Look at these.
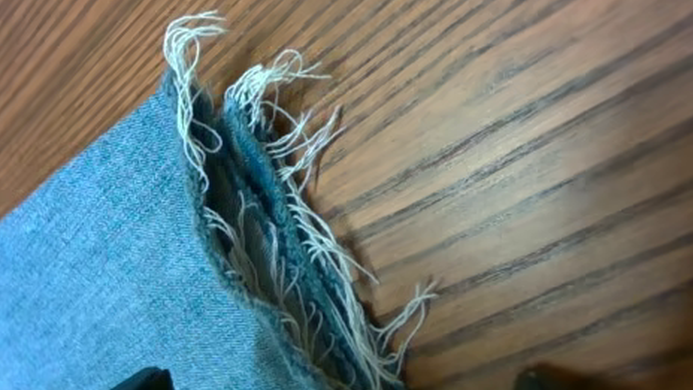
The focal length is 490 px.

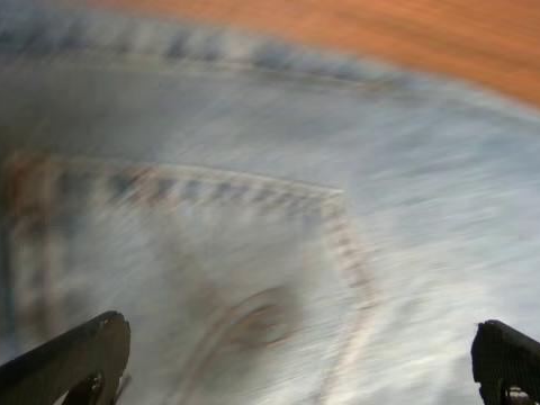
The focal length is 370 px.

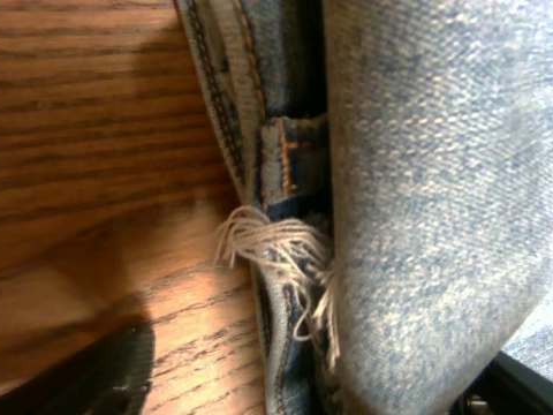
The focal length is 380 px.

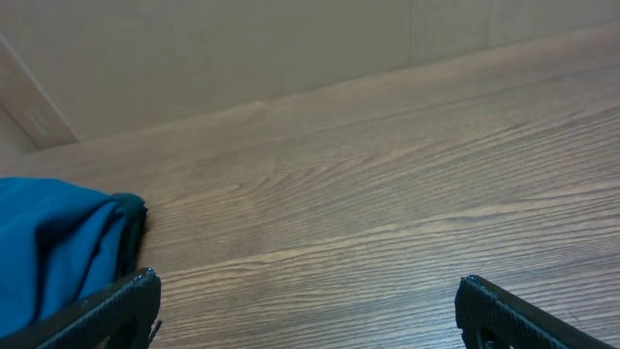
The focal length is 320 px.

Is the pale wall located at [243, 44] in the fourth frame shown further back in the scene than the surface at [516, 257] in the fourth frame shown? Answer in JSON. {"result": true}
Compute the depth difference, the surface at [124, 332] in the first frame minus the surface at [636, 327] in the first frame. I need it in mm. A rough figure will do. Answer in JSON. {"result_mm": 57}
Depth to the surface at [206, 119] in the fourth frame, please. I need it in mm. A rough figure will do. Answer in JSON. {"result_mm": 588}
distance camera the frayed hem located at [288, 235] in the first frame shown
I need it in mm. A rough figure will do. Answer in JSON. {"result_mm": 116}
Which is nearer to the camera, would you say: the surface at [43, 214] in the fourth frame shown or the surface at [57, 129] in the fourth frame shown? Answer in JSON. {"result": "surface at [43, 214] in the fourth frame shown"}
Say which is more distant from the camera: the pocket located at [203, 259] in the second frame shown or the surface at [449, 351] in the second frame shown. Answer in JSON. {"result": "surface at [449, 351] in the second frame shown"}
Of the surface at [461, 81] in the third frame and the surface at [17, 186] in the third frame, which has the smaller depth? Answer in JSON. {"result": "surface at [461, 81] in the third frame"}
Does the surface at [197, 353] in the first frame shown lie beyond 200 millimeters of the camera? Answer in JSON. {"result": false}
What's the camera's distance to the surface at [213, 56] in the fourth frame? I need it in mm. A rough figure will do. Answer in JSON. {"result_mm": 556}
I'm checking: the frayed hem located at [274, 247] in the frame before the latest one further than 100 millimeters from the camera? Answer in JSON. {"result": false}
